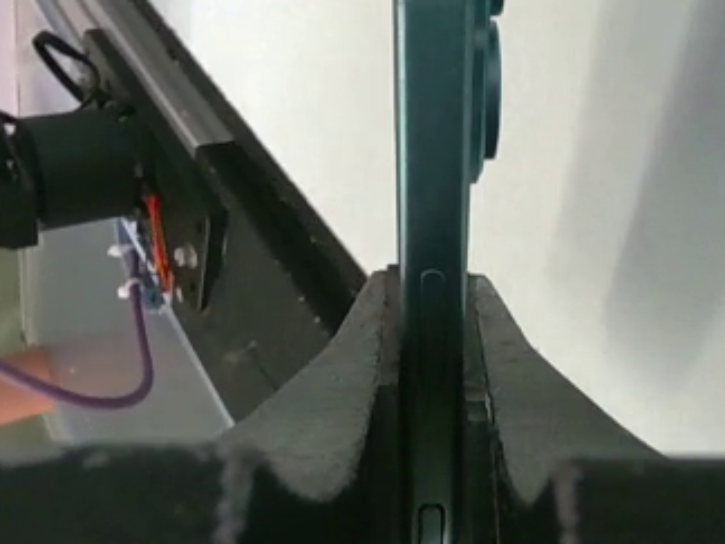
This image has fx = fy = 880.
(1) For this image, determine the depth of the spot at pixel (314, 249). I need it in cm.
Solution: 38.2 cm.
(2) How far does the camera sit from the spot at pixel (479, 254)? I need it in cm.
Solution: 27.0 cm.
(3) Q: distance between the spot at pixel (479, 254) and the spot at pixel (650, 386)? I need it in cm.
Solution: 7.1 cm.
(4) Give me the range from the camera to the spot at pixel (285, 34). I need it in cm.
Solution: 34.8 cm.
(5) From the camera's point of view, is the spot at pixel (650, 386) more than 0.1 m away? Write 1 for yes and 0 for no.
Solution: 1
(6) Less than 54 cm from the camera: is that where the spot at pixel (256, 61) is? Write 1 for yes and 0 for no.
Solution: 1
